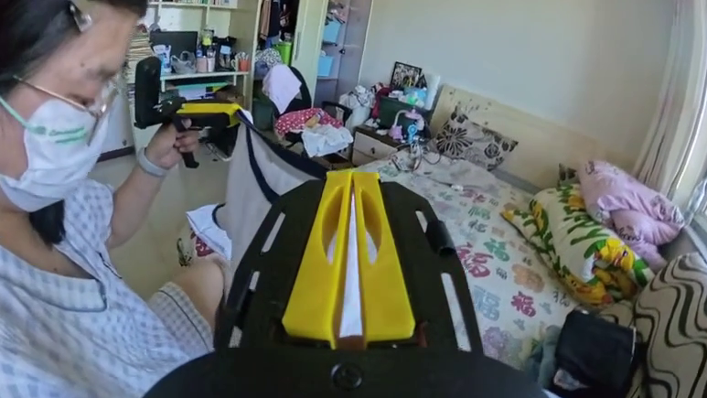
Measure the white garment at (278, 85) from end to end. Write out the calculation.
Actual size ≈ 27.8 cm
Opposite edges: (268, 72), (291, 100)
Apparent size = √((291 − 268)² + (100 − 72)²) = 36 px
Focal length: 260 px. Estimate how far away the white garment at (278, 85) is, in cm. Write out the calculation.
Distance from the camera = focal length × actual size / apparent size = 260 × 27.8 / 36 = 200.8 cm
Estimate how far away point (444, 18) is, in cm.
203.5
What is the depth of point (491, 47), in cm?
186.8
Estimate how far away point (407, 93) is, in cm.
223.1
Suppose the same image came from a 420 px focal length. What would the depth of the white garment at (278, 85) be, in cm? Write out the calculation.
Distance from the camera = focal length × actual size / apparent size = 420 × 27.8 / 36 = 324.3 cm
